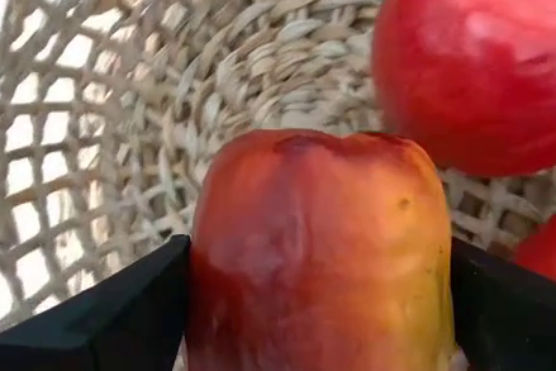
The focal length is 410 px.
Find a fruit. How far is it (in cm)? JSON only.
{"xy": [322, 319], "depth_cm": 7.6}
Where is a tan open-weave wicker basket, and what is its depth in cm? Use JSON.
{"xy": [152, 51], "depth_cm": 21.8}
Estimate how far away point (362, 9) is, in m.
0.182
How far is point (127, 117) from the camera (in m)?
0.223
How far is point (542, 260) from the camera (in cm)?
12.0
